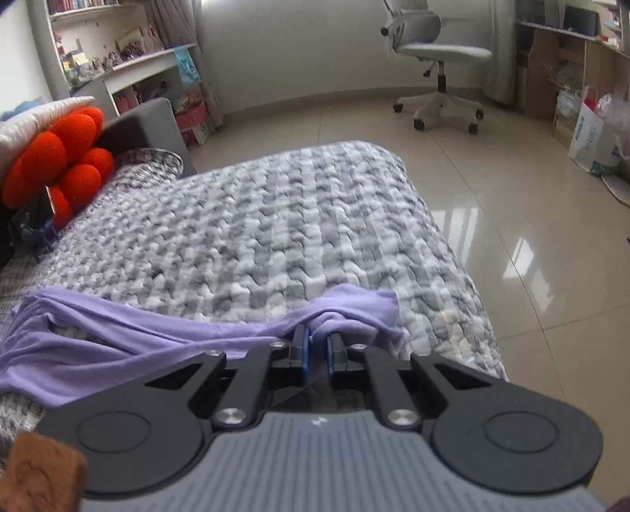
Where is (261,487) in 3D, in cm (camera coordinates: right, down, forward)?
(-0.9, 3.7, 3.7)

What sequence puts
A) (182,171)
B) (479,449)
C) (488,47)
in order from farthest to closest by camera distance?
1. (488,47)
2. (182,171)
3. (479,449)

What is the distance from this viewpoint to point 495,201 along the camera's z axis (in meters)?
1.018

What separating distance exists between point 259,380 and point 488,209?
1.155m

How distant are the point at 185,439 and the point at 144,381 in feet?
0.093

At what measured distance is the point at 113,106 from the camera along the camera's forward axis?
3.015 feet

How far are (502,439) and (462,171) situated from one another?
4.630 ft

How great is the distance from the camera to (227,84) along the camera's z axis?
1.807 m

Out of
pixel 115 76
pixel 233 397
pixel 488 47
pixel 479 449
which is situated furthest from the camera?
pixel 488 47

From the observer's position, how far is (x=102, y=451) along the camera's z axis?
3.6 cm

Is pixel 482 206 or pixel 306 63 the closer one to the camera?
pixel 482 206

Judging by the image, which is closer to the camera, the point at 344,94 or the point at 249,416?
the point at 249,416

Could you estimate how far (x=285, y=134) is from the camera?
1798 millimetres

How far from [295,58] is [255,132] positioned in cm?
61.9

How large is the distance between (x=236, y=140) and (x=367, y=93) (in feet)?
3.287

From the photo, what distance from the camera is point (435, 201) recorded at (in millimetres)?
1057

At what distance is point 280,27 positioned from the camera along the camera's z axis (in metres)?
1.531

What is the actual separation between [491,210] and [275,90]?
5.490 ft

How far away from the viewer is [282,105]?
1.933 metres

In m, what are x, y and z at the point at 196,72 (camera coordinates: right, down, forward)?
(-0.745, -1.173, 1.430)

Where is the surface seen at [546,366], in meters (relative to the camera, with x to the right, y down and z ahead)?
(0.558, 0.255, 0.514)

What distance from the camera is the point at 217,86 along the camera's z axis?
1803 millimetres

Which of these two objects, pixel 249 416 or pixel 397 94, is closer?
pixel 249 416
